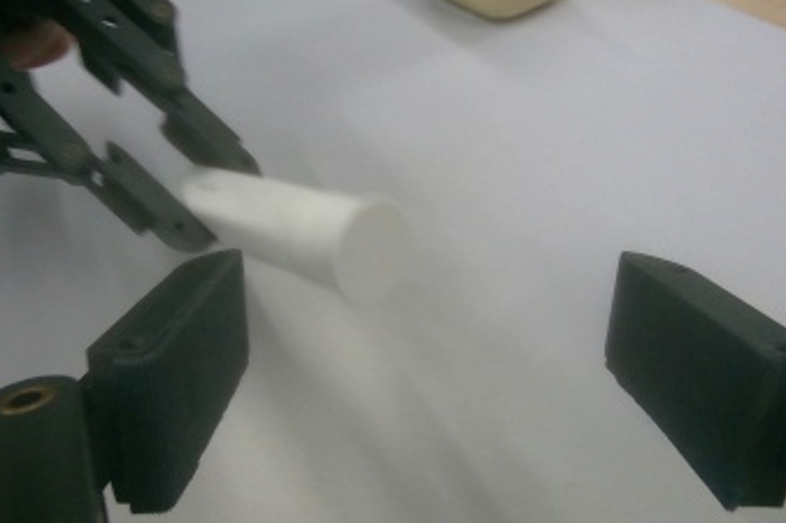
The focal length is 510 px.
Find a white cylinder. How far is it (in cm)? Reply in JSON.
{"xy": [326, 235], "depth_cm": 12.4}
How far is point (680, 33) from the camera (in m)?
0.312
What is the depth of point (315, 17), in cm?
34.8
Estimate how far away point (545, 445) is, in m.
0.164
